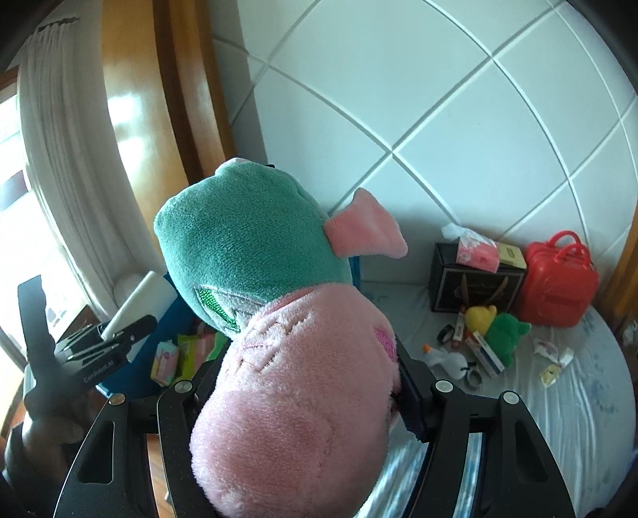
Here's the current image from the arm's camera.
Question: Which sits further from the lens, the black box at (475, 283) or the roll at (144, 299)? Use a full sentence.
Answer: In terms of distance to the camera, between the roll at (144, 299) and the black box at (475, 283) the larger belongs to the black box.

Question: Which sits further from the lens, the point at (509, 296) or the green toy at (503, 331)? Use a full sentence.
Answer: In terms of distance to the camera, between the green toy at (503, 331) and the point at (509, 296) the larger belongs to the point at (509, 296).

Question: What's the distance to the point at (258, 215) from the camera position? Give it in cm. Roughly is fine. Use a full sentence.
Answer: The camera is separated from the point at (258, 215) by 10 cm.

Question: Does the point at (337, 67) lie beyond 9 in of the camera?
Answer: yes

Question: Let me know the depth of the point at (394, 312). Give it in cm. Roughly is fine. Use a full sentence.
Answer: The distance from the camera to the point at (394, 312) is 70 cm.

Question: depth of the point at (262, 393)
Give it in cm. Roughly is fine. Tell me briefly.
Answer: The depth of the point at (262, 393) is 6 cm.

